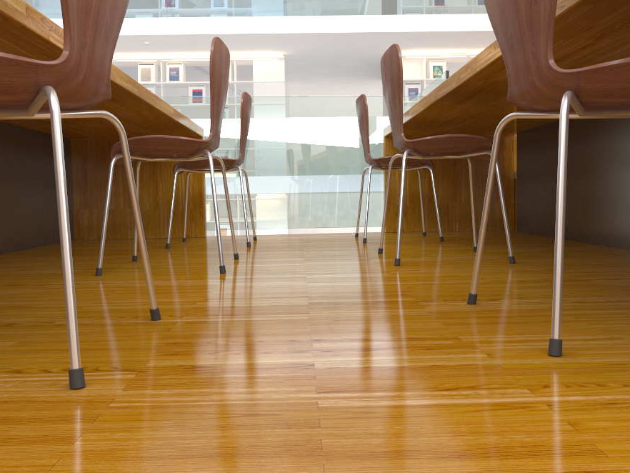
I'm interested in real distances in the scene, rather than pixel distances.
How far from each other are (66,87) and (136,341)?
0.39 m

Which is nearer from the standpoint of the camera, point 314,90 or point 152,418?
point 152,418

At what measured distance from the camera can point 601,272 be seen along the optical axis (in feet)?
5.65

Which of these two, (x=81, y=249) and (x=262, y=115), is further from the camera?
(x=262, y=115)

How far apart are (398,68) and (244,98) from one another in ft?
3.36

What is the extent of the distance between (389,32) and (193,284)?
287 inches

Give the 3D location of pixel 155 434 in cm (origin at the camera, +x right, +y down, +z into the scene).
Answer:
(-15, 18, 59)

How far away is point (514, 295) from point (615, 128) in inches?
56.1

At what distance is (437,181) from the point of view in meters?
3.70

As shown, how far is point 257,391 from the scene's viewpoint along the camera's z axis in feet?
2.36

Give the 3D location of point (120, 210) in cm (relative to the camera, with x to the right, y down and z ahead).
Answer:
(-108, -14, 351)

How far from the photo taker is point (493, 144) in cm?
119

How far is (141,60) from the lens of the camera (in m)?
9.24

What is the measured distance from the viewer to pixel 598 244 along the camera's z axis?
2.61 meters

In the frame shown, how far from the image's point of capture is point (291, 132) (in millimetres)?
3675

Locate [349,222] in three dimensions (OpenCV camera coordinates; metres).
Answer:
(0.20, -0.08, 3.74)

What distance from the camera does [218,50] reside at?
1.86 meters

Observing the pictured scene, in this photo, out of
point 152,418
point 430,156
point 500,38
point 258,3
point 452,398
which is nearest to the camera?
point 152,418

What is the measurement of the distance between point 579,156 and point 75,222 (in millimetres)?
2606

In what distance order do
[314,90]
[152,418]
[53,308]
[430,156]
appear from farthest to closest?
[314,90] > [430,156] > [53,308] > [152,418]

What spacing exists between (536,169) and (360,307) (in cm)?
234

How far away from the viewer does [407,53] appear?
9456mm
